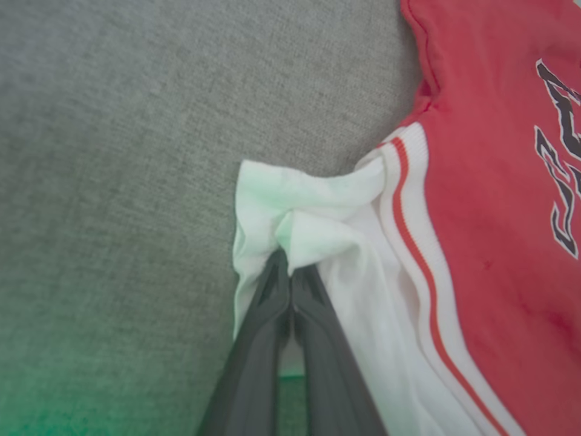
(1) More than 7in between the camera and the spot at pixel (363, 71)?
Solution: no
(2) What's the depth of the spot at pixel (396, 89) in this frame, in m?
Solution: 0.132m
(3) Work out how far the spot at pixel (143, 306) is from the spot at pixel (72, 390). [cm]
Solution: 2.6cm
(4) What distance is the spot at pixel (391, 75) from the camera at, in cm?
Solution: 13.1cm
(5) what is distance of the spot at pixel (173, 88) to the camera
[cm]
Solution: 9.0cm
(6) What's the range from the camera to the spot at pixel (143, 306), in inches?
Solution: 3.3in
